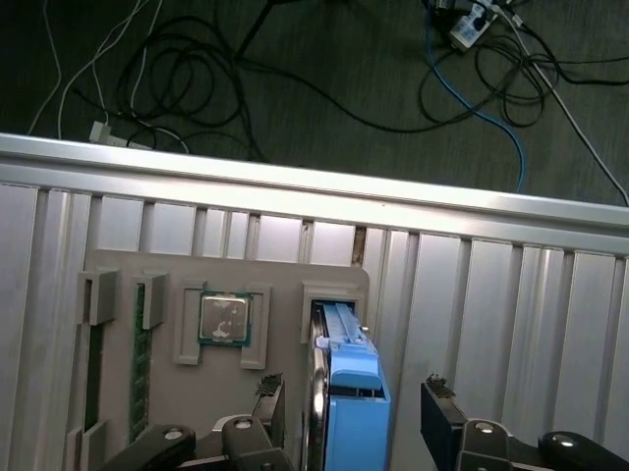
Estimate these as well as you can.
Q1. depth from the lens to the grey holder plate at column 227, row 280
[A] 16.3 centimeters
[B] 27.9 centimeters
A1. B

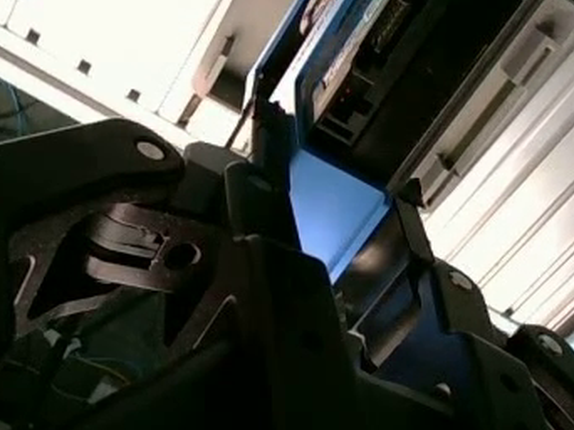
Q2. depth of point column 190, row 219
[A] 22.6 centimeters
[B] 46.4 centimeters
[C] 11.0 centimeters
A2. C

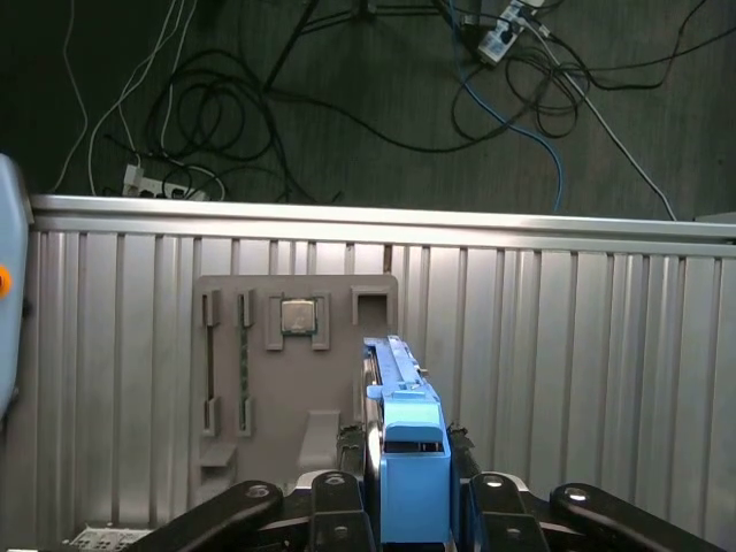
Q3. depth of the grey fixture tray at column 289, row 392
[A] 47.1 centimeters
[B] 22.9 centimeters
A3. A

